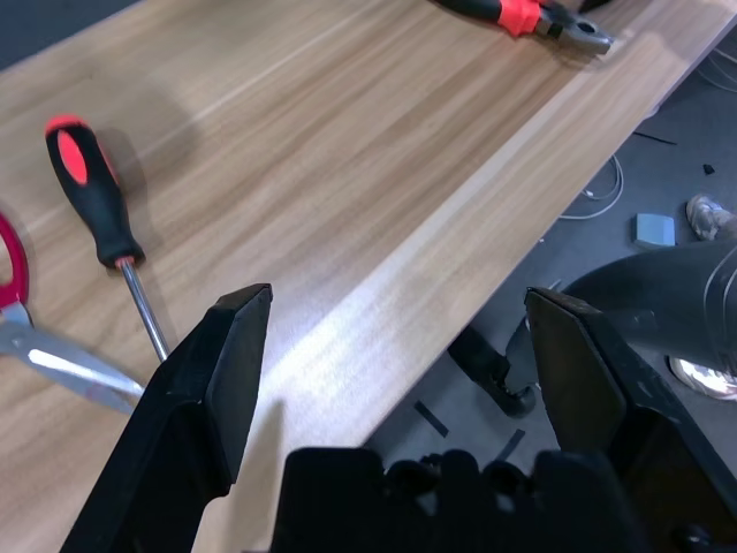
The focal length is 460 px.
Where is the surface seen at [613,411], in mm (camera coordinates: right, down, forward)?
(43, 24, 79)

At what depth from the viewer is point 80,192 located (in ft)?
0.705

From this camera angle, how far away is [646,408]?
0.073 meters

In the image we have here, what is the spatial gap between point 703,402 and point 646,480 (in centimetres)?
100.2

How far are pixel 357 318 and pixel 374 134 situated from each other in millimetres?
115

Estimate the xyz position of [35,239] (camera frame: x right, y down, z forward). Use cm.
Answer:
(-16.4, -1.9, 22.4)

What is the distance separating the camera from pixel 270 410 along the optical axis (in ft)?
0.666

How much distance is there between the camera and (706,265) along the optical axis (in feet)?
1.078

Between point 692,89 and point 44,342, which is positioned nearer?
point 44,342

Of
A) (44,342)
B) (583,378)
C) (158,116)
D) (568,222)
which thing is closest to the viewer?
(583,378)

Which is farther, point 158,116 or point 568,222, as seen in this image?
point 568,222

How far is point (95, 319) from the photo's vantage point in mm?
212

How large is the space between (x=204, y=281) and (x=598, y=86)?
281mm

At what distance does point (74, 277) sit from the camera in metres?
0.219

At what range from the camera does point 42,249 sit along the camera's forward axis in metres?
0.223

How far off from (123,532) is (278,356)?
15.2 centimetres

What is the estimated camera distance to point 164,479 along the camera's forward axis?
73mm

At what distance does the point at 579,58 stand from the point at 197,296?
29.6 cm

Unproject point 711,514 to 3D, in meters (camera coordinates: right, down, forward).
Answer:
(0.049, 0.034, 0.063)

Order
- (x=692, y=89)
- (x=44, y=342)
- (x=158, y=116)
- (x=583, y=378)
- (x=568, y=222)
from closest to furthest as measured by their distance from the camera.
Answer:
(x=583, y=378) → (x=44, y=342) → (x=158, y=116) → (x=568, y=222) → (x=692, y=89)

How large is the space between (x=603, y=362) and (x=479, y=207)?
18.3cm

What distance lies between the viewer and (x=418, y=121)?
277mm
